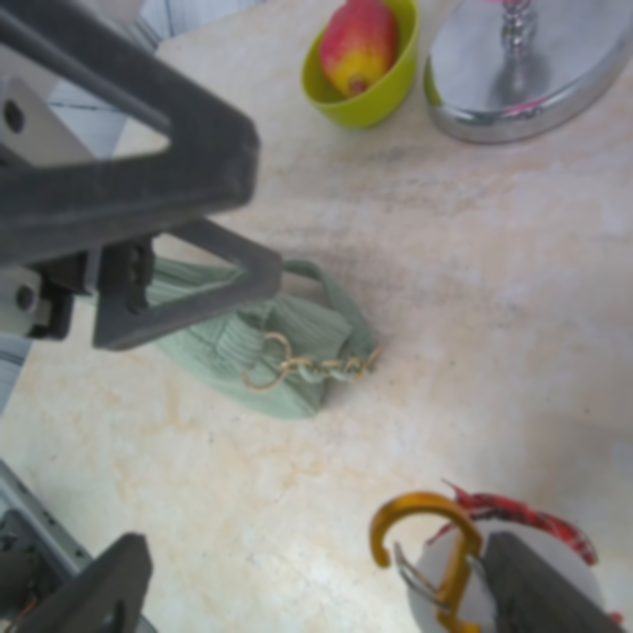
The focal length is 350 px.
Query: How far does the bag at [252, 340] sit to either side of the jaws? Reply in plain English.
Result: Centering the tool tip on the bag at [252, 340] calls for a sideways translation of 37 mm to the left.
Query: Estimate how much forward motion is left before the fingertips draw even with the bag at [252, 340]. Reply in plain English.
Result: The forward distance from the fingertips along the tool axis to the bag at [252, 340] is 114 mm.
